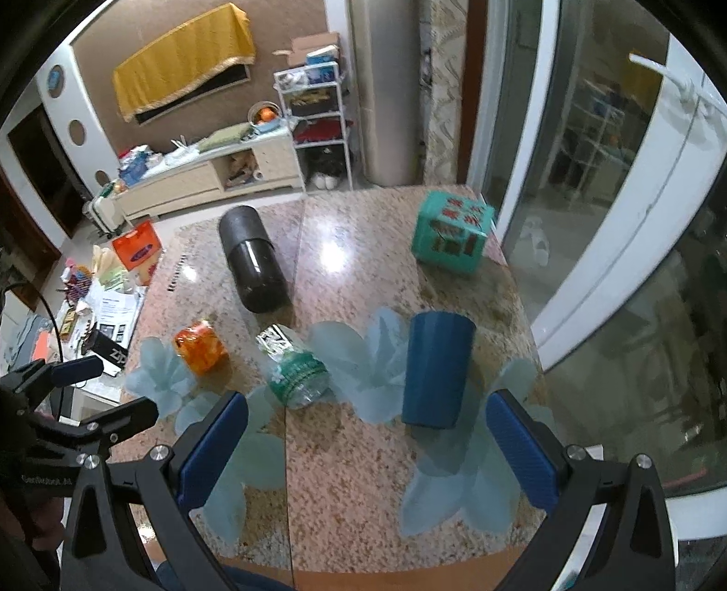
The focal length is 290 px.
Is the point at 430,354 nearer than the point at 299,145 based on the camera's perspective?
Yes

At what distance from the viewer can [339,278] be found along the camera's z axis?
411 mm

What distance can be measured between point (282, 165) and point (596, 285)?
5.698 ft

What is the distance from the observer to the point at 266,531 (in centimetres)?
22.8

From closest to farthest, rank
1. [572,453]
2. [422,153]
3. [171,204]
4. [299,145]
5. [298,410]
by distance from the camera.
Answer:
1. [572,453]
2. [298,410]
3. [299,145]
4. [422,153]
5. [171,204]

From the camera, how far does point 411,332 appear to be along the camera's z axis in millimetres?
302

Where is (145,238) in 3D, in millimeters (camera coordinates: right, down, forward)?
(-743, -205, 745)

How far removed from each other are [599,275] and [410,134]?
1310 millimetres

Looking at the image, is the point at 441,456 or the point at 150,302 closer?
the point at 441,456

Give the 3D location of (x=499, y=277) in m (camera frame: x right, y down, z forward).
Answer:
(0.201, -0.028, 0.388)

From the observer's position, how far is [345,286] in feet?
1.32

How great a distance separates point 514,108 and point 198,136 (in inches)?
83.97

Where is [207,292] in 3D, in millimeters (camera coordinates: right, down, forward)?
(-259, -8, 423)

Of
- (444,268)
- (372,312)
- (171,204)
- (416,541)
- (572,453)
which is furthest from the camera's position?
(171,204)

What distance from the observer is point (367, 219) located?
473 millimetres

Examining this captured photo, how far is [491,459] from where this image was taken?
256mm

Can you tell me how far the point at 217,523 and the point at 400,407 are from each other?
0.920 ft

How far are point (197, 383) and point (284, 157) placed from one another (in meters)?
1.59

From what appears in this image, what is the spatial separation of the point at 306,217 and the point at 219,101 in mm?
1811

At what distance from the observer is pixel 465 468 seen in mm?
256

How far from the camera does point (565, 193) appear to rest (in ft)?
5.08

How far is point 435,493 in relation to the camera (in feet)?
0.80

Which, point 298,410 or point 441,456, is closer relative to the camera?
point 441,456
